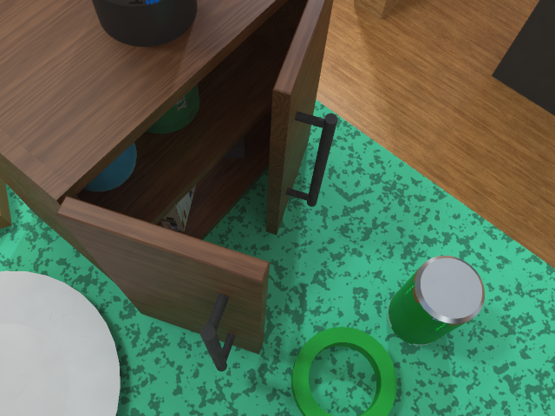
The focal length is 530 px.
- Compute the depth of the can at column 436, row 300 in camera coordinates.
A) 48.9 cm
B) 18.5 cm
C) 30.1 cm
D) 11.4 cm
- A)
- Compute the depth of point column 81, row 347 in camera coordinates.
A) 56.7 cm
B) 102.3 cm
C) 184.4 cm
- A)
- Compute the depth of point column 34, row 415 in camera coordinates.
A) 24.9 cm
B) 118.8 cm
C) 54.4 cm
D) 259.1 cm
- C)
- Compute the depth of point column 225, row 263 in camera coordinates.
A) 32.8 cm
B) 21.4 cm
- A)
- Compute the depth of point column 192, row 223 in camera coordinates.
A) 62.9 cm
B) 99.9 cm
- A)
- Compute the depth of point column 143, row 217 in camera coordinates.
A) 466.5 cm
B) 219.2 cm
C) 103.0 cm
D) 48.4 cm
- D)
